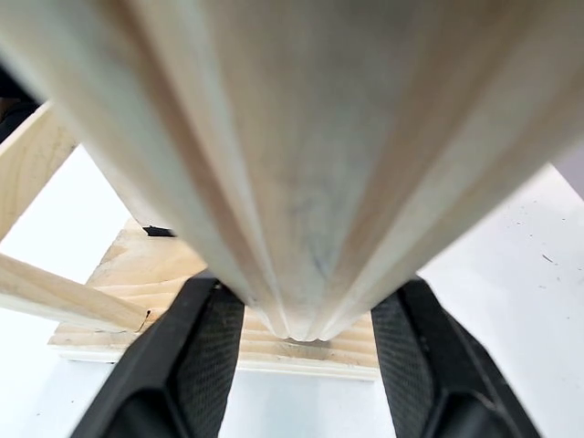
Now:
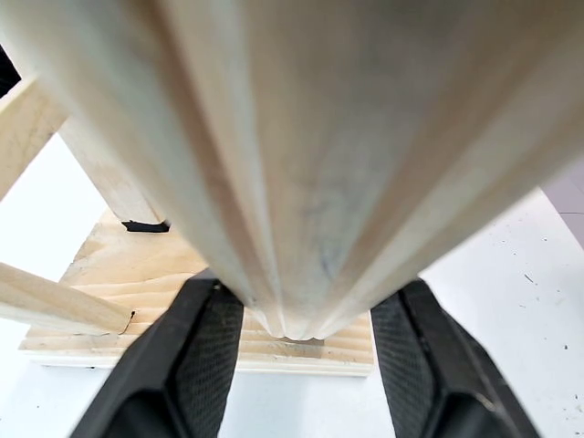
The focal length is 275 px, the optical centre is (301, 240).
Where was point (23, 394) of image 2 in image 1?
[51, 388]
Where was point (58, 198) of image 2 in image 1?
[81, 205]
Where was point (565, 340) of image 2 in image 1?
out of view
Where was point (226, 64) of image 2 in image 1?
moved
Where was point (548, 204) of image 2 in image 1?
[564, 185]
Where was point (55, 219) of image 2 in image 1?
[78, 225]
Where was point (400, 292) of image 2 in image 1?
on the gripper
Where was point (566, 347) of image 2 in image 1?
out of view
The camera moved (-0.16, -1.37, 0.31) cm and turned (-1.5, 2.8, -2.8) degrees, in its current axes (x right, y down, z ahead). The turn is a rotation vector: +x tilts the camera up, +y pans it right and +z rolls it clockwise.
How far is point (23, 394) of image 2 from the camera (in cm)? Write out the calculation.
Match in image 1: (51, 388)
Lens distortion: too large to triangulate
Depth by eye: about 17.8 cm
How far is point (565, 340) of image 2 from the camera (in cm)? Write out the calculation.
Match in image 1: out of view, so can't triangulate
Depth by eye: about 20.9 cm
